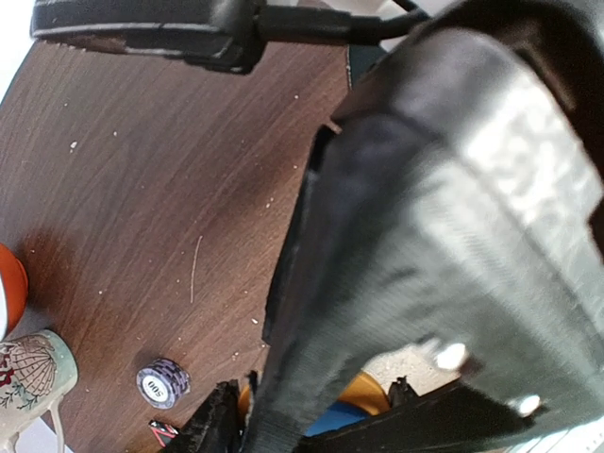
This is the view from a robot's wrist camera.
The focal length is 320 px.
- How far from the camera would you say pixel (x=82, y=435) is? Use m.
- 0.274 meters
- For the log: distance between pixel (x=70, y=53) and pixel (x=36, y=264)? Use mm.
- 227 millimeters
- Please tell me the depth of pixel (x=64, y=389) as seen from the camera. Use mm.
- 237 millimeters
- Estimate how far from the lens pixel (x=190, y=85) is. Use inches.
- 8.8 inches
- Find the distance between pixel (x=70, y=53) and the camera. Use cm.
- 22.7 centimeters
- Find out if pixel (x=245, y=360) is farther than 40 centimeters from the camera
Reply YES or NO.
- NO
